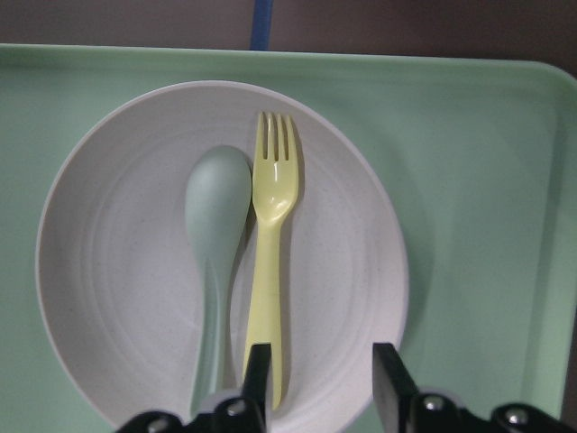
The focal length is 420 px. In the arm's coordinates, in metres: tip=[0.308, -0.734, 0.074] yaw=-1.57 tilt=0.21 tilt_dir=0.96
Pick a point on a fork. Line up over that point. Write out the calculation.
Fork: pixel (275, 169)
Where the gripper would land: (334, 329)
Error right in the image ≈ -0.027 m
Error up in the image ≈ 0.084 m
Image right, in the arm's axes = (cos(yaw), sin(yaw)) = (cos(-1.57), sin(-1.57)) = (0.001, -1.000)
Image up, in the arm's axes = (-sin(yaw), cos(yaw)) = (1.000, 0.001)
Move = error right × image right + error up × image up = -0.027 × (0.001, -1.000) + 0.084 × (1.000, 0.001) = (0.084, 0.027) m
Target = tip + move = (0.308, -0.734) + (0.084, 0.027) = (0.392, -0.707) m
Distance to move = √(0.084² + 0.027²) = 0.088 m
Already lined up (within 0.02 m)? 0.088 ≥ 0.02, so no
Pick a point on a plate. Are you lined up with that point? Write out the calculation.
Plate: pixel (121, 292)
Where the gripper would land: (334, 329)
Error right in the image ≈ -0.121 m
Error up in the image ≈ 0.019 m
Image right, in the arm's axes = (cos(yaw), sin(yaw)) = (cos(-1.57), sin(-1.57)) = (0.001, -1.000)
Image up, in the arm's axes = (-sin(yaw), cos(yaw)) = (1.000, 0.001)
Move = error right × image right + error up × image up = -0.121 × (0.001, -1.000) + 0.019 × (1.000, 0.001) = (0.019, 0.121) m
Target = tip + move = (0.308, -0.734) + (0.019, 0.121) = (0.327, -0.613) m
Distance to move = √(0.019² + 0.121²) = 0.122 m
Lined up (within 0.02 m)? 0.122 ≥ 0.02, so no
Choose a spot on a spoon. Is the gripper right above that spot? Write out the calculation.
Spoon: pixel (217, 203)
Where the gripper would land: (334, 329)
Error right in the image ≈ -0.055 m
Error up in the image ≈ 0.067 m
Image right, in the arm's axes = (cos(yaw), sin(yaw)) = (cos(-1.57), sin(-1.57)) = (0.001, -1.000)
Image up, in the arm's axes = (-sin(yaw), cos(yaw)) = (1.000, 0.001)
Move = error right × image right + error up × image up = -0.055 × (0.001, -1.000) + 0.067 × (1.000, 0.001) = (0.067, 0.055) m
Target = tip + move = (0.308, -0.734) + (0.067, 0.055) = (0.375, -0.679) m
Distance to move = √(0.067² + 0.055²) = 0.087 m
Lined up (within 0.02 m)? 0.087 ≥ 0.02, so no
